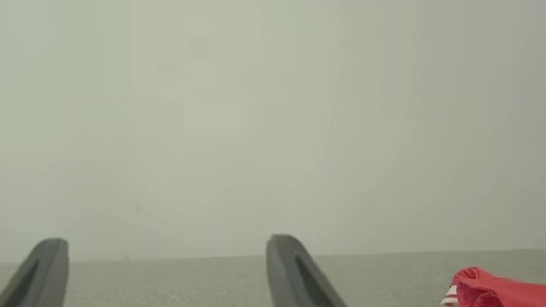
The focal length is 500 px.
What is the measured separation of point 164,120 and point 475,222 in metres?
0.42

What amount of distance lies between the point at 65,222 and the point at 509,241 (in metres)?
0.60

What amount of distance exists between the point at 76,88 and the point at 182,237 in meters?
0.25

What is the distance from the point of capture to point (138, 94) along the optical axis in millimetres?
634

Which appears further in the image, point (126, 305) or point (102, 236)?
point (102, 236)

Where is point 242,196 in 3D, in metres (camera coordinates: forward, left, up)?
(0.678, 0.042, -0.058)

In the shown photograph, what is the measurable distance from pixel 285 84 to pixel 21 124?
353mm

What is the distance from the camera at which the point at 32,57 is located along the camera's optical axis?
61.5 centimetres

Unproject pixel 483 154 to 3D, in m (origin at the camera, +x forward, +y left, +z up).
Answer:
(0.671, -0.255, -0.004)

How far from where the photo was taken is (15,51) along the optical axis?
2.009 ft

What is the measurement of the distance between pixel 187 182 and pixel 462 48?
36.7 centimetres

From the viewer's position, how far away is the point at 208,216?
68.4 centimetres

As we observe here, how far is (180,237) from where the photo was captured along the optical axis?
69.1 centimetres

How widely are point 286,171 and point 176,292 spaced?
0.30 metres

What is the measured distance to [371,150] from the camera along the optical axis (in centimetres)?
66.6

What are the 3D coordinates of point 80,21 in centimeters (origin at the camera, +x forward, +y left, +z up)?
(60.8, 23.9, 16.5)

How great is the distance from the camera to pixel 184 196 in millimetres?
675

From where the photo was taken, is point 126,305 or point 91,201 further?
point 91,201

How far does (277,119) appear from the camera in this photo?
0.65m

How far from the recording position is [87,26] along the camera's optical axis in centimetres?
60.9
